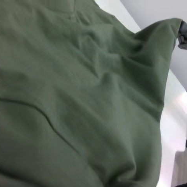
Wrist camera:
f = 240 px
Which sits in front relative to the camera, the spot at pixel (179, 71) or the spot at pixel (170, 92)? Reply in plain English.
The spot at pixel (170, 92) is closer to the camera.
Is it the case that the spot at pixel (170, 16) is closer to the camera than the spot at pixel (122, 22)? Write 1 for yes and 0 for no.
0
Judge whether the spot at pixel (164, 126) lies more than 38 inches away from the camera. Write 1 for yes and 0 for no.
0
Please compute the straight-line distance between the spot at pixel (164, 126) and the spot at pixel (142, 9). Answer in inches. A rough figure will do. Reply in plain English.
Straight line: 20 inches.
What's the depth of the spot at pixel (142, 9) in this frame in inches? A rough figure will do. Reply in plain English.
About 33 inches.
